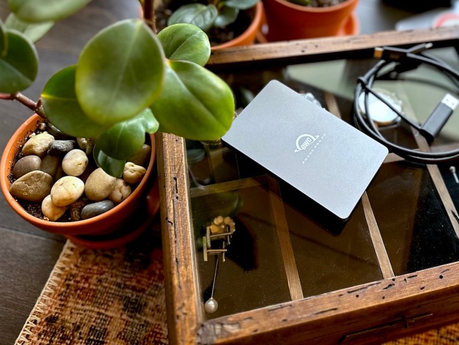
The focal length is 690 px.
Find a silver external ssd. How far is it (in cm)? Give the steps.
Pixel: (306, 147)
Edge pixels: (244, 110), (367, 184)
Apparent size = √((367 − 244)² + (184 − 110)²) = 144 px
Physical size ≈ 10.8 cm
Depth = focal length × physical size ÷ apparent size = 690 × 10.8 ÷ 144 = 51.8 cm
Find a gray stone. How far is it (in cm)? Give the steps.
Pixel: (32, 186)
Edge pixels: (10, 192), (51, 181)
Apparent size = √((51 − 10)² + (192 − 181)²) = 42 px
Physical size ≈ 3.2 cm
Depth = focal length × physical size ÷ apparent size = 690 × 3.2 ÷ 42 = 52.6 cm
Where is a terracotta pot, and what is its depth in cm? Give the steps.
Pixel: (75, 227)
Edge pixels: (0, 168), (132, 213)
Apparent size = √((132 − 0)² + (213 − 168)²) = 139 px
Physical size ≈ 10.7 cm
Depth = focal length × physical size ÷ apparent size = 690 × 10.7 ÷ 139 = 53.1 cm
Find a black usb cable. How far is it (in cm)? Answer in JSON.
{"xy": [436, 117], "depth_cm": 58.3}
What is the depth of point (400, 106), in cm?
60.2
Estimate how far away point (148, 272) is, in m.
0.589
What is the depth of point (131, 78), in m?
0.410
